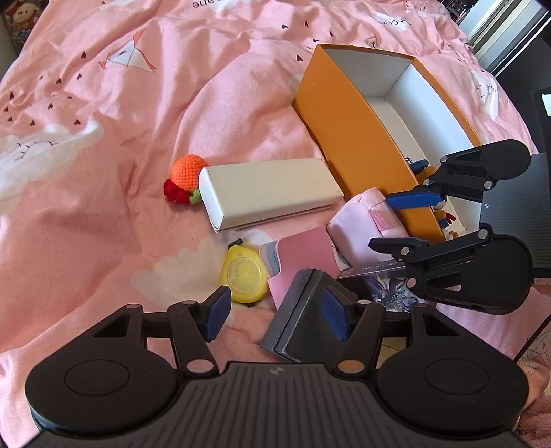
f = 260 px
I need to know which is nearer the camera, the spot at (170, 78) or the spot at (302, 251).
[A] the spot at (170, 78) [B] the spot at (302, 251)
[B] the spot at (302, 251)
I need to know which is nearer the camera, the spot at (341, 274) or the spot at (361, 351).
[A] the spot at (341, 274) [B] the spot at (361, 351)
[B] the spot at (361, 351)
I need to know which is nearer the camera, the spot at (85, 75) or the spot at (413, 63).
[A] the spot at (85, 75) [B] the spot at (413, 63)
[A] the spot at (85, 75)
